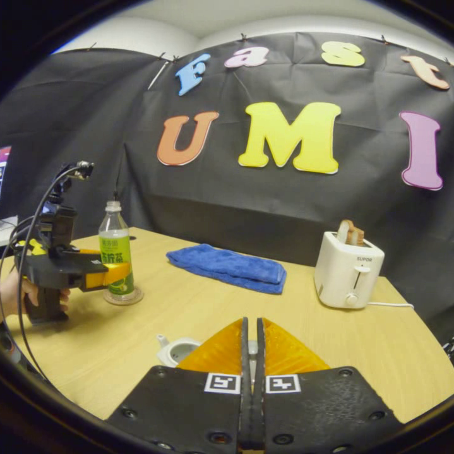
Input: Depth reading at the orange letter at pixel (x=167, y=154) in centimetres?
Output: 78.9 centimetres
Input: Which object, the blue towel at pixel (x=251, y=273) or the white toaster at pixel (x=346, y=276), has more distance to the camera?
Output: the blue towel
